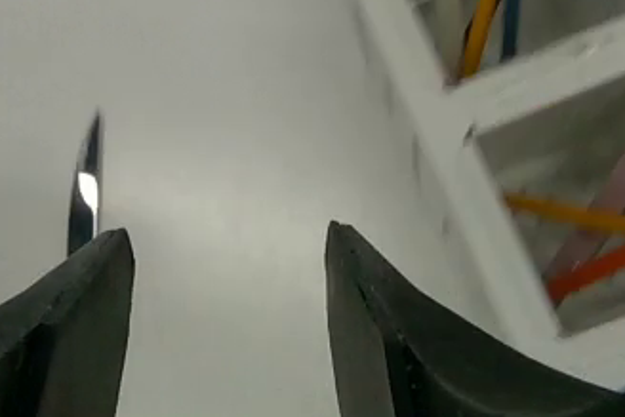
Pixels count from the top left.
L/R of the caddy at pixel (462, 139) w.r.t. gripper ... right
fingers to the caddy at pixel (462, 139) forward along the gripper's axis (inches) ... 3.4
